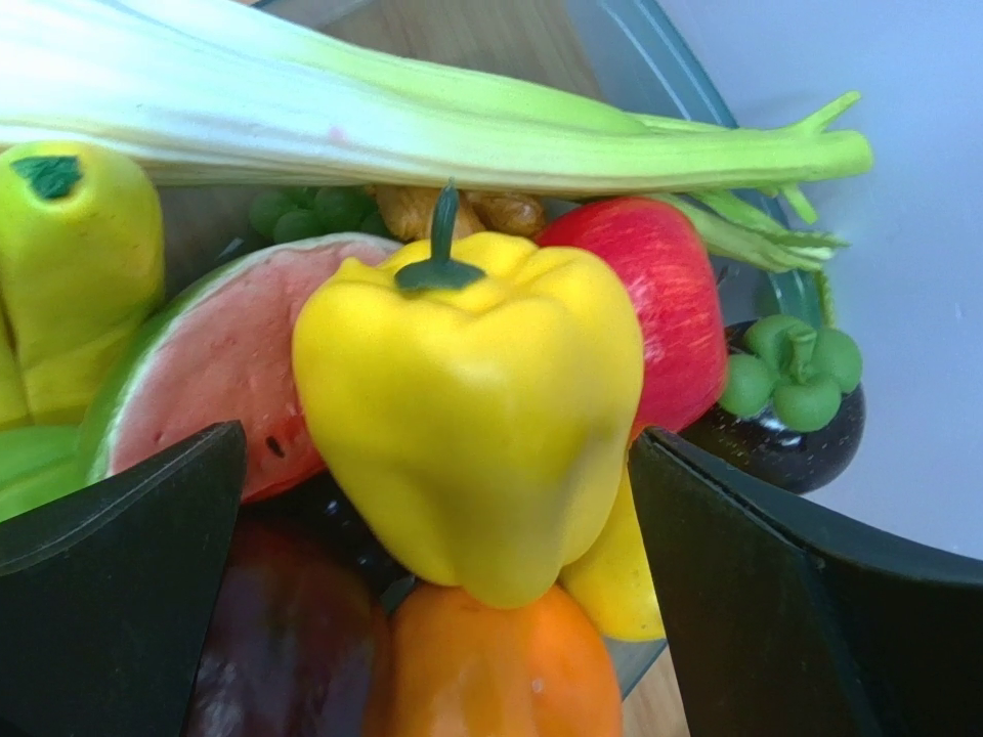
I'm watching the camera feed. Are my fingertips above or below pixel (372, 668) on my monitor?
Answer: Above.
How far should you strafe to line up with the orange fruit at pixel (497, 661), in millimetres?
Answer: 17 mm to the right.
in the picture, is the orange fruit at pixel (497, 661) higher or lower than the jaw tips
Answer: Lower.
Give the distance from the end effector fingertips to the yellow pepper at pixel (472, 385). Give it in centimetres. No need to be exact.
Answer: ~3 cm.
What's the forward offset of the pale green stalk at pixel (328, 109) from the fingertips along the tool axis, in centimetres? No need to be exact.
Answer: ~7 cm.
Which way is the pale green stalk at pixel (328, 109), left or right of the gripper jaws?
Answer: Left.
